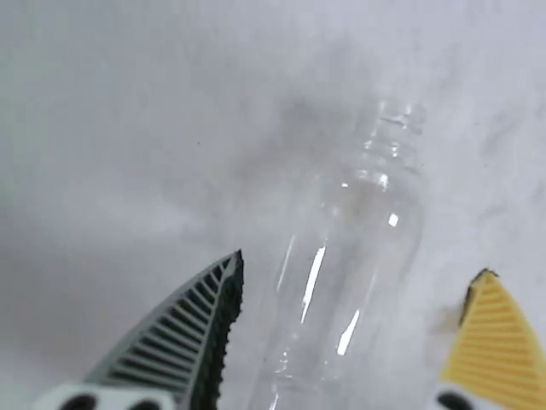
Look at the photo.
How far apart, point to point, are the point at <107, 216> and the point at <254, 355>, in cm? 7.8 centimeters
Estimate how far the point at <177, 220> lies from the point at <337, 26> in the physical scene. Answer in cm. 8.5 centimeters
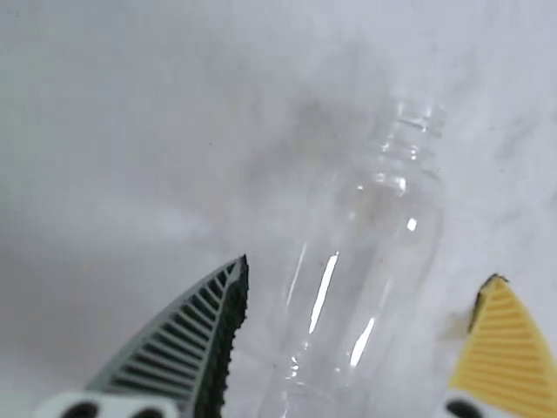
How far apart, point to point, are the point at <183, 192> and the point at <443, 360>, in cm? 11.7 centimeters
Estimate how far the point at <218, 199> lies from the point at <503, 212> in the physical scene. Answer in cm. 9.9 centimeters
